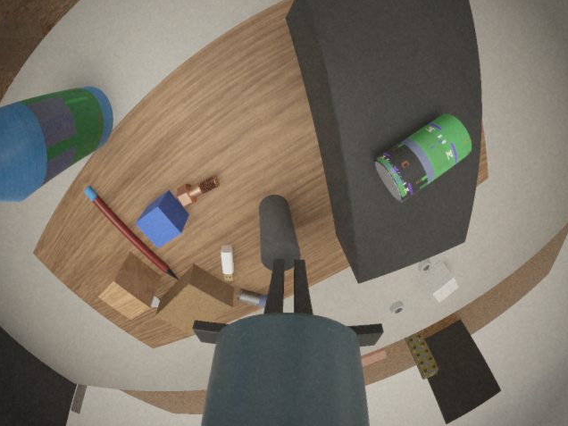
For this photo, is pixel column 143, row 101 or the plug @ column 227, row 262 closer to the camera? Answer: Pixel column 143, row 101.
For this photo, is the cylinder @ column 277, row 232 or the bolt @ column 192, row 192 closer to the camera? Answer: The cylinder.
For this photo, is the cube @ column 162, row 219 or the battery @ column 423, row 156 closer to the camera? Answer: The battery.
